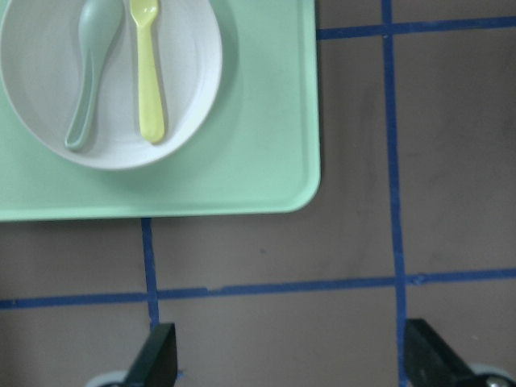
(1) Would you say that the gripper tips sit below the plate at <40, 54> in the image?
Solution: yes
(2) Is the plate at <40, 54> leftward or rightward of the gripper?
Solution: left
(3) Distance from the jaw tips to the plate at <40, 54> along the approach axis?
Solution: roughly 206 millimetres
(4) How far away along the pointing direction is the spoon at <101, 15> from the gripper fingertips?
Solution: roughly 200 millimetres
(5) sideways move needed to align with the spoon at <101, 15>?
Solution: left by 158 millimetres
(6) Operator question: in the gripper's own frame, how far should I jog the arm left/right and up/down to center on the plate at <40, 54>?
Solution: left by 220 millimetres, up by 169 millimetres
